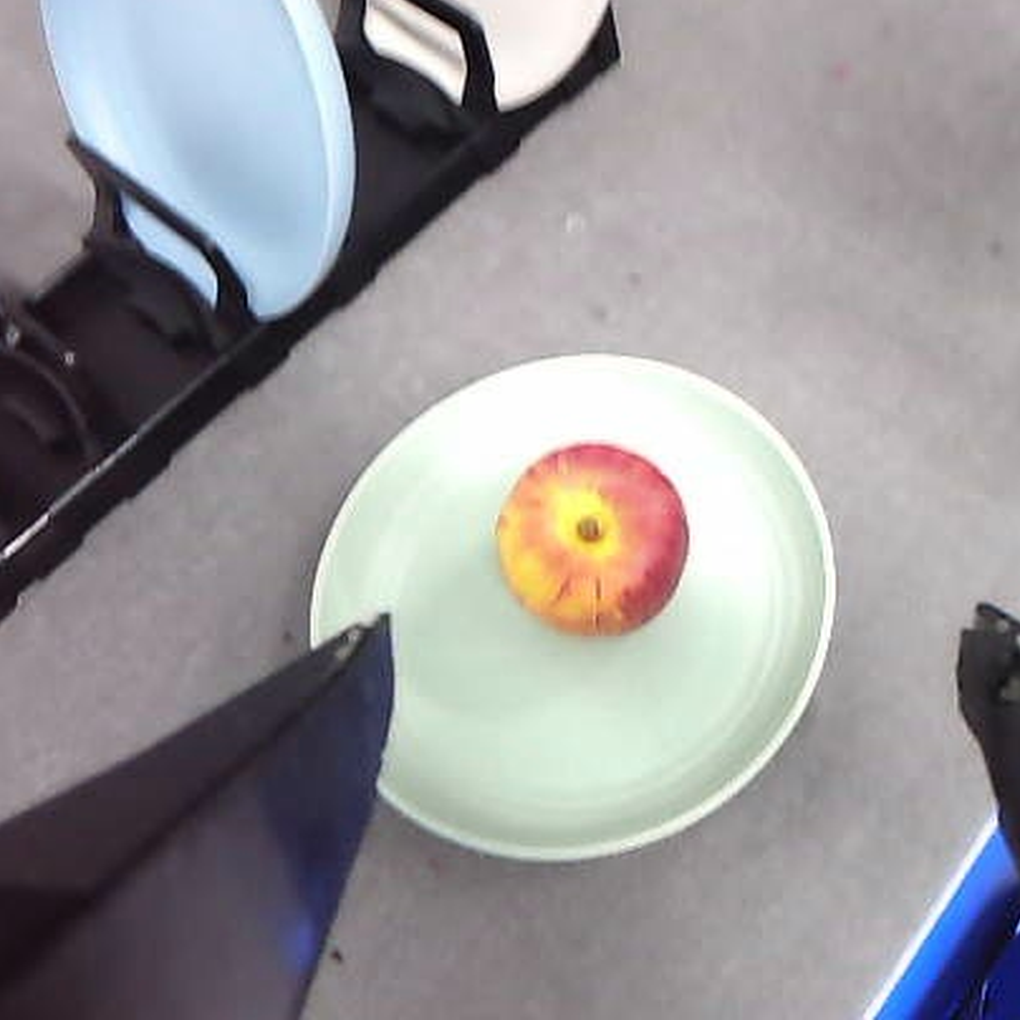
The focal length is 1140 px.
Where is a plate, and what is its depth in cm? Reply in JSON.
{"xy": [488, 746], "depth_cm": 43.3}
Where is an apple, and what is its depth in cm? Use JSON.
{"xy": [592, 536], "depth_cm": 40.6}
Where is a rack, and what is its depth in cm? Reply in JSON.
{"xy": [84, 349], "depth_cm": 53.5}
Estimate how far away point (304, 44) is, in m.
0.420
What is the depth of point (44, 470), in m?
0.497
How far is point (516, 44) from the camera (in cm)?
55.7
